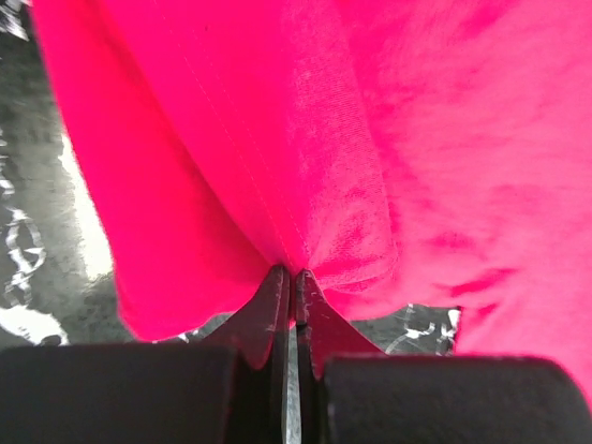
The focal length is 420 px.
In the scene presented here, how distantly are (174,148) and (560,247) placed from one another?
21.3 cm

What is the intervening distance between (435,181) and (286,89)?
0.291 ft

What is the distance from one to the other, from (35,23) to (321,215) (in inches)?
4.77

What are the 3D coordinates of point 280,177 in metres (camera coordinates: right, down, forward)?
(-0.006, -0.017, 0.162)

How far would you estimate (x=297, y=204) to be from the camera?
164mm

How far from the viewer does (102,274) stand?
0.596ft

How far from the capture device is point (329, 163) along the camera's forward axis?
16.9 centimetres

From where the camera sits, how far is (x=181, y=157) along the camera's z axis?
0.532 ft

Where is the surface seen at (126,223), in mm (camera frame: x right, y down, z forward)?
(-68, 1, 167)

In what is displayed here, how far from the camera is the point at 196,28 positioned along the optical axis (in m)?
0.15

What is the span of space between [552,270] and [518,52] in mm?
126

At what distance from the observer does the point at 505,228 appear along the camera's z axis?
0.714ft

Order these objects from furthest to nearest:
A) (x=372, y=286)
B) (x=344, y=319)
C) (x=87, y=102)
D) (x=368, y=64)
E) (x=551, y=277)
(x=551, y=277)
(x=372, y=286)
(x=368, y=64)
(x=87, y=102)
(x=344, y=319)

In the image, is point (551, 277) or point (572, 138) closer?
point (572, 138)

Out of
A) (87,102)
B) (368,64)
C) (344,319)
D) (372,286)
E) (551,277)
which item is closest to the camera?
(344,319)

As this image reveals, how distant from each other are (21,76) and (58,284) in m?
0.08

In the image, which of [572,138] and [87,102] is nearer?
[87,102]

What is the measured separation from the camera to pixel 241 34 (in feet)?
0.49

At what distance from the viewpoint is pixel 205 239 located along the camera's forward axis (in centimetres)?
17.1

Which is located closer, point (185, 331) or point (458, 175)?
point (185, 331)

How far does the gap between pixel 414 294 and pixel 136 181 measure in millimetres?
145

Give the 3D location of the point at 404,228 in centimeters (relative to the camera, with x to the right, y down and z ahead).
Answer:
(5.3, 0.3, 20.2)

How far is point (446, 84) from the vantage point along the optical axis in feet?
0.61
